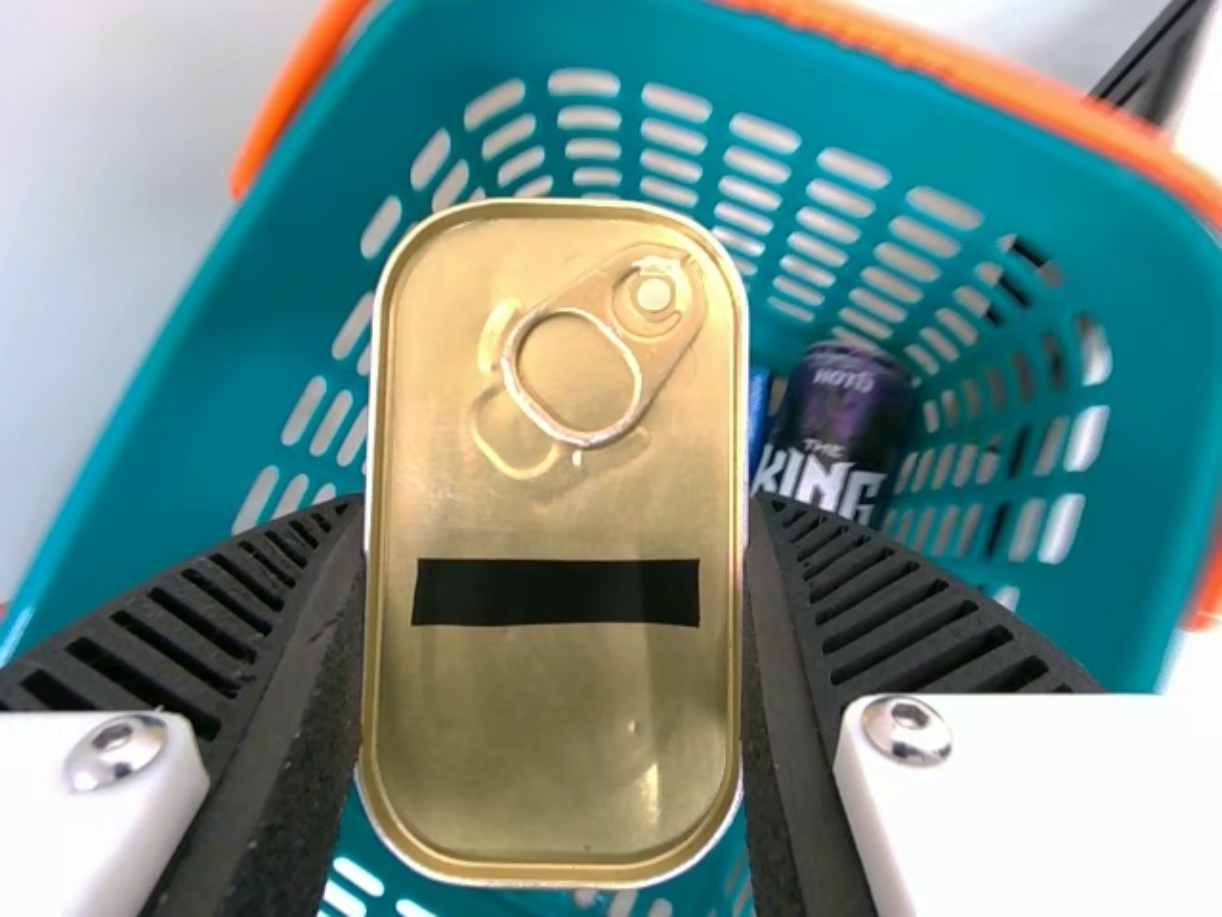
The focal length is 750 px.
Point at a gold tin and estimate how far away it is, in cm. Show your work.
Pixel: (548, 725)
Edges: (370, 540), (742, 547)
Size in the image = sqrt((742 - 370)**2 + (547 - 540)**2) = 372 px
Real size ~ 5.7 cm
Depth = focal length * real size / size in the image = 750 * 5.7 / 372 = 11.5 cm
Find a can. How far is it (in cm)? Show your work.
Pixel: (846, 405)
Edges: (779, 410), (896, 452)
Size in the image = sqrt((896 - 779)**2 + (452 - 410)**2) = 124 px
Real size ~ 5.4 cm
Depth = focal length * real size / size in the image = 750 * 5.4 / 124 = 32.7 cm
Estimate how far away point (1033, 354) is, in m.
0.263
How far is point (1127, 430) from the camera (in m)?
0.205
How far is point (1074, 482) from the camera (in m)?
0.220
